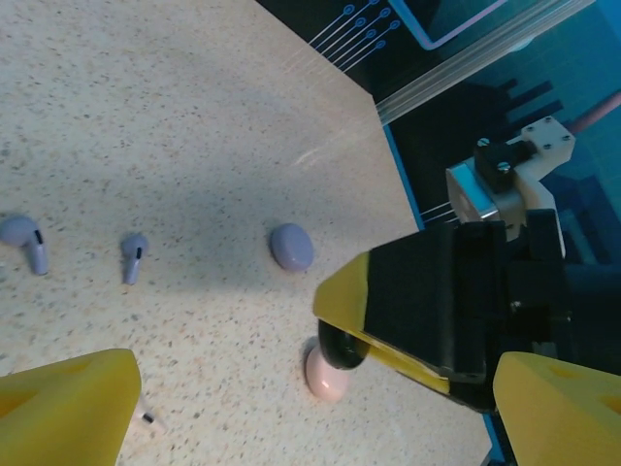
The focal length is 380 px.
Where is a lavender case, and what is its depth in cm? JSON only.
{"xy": [292, 246], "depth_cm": 35.7}
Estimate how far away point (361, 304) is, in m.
0.154
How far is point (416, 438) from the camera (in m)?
0.437
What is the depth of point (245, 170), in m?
0.376
